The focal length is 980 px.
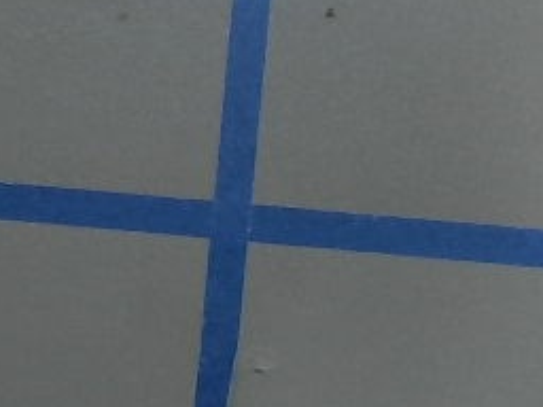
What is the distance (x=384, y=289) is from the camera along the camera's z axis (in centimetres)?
26.8

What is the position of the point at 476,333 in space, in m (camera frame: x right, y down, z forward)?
(0.053, 0.034, 0.271)

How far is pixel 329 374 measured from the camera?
0.267 m

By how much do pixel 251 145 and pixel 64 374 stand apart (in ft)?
0.260

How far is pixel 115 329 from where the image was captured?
26.0cm

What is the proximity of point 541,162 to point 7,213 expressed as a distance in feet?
0.467

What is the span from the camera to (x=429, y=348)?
0.884 feet

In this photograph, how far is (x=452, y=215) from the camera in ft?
0.884

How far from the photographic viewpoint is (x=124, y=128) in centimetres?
25.9

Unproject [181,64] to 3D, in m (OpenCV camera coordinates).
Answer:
(-0.024, -0.037, 0.260)

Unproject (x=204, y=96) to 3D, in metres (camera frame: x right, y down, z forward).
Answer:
(-0.018, -0.029, 0.261)

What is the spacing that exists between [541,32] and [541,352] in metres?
0.084

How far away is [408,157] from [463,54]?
3.1 centimetres

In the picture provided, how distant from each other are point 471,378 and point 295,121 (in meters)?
0.082

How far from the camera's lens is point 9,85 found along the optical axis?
0.255 m

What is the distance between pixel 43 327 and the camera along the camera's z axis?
258 millimetres

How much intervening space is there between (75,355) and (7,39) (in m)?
0.087

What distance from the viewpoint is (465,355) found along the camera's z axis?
271 millimetres
